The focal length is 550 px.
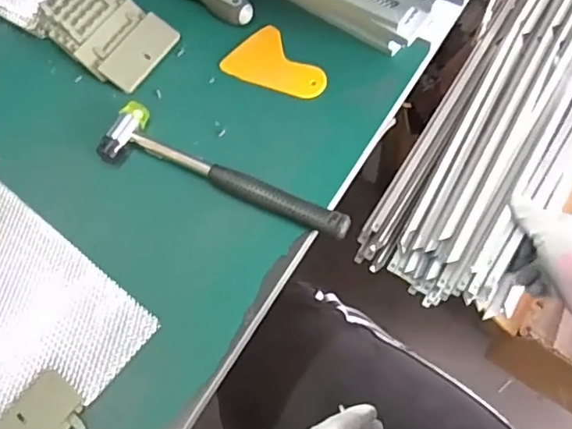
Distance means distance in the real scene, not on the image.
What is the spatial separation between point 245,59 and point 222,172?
0.452 ft

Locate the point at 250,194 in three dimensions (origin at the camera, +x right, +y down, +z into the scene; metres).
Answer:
(-0.033, -0.017, 0.493)

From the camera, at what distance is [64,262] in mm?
488

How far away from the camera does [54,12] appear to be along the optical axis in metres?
0.57

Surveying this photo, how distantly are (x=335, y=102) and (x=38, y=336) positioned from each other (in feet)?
1.12

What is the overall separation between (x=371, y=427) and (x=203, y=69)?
14.88 inches

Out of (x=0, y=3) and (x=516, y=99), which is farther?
(x=516, y=99)

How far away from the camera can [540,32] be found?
745 millimetres

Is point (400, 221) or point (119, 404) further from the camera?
point (400, 221)

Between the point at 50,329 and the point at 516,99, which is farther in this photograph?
the point at 516,99

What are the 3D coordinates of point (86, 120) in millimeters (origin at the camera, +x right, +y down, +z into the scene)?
(-201, -94, 550)

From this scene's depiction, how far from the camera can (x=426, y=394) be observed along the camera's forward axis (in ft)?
1.92

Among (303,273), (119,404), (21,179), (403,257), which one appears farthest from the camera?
(303,273)

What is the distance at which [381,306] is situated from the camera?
3.653 ft

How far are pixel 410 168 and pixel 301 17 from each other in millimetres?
233

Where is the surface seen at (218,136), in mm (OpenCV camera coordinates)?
(-66, -75, 532)

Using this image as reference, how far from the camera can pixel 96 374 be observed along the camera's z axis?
1.465ft

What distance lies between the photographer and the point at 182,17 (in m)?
0.59

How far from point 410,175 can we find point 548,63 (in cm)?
23.2

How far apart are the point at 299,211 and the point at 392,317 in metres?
0.70

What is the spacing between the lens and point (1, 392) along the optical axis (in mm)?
446

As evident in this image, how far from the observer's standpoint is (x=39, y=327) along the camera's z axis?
46.6cm

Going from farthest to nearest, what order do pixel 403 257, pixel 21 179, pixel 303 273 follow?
pixel 303 273
pixel 403 257
pixel 21 179
